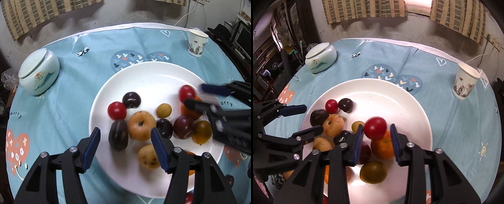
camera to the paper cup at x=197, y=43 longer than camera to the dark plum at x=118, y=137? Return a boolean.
true
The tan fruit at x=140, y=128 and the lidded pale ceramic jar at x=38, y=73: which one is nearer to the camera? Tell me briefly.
The tan fruit is nearer.
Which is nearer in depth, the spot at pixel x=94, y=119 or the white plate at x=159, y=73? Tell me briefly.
the spot at pixel x=94, y=119
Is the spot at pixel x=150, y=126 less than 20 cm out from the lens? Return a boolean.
true
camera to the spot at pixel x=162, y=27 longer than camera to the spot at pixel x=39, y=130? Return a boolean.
true
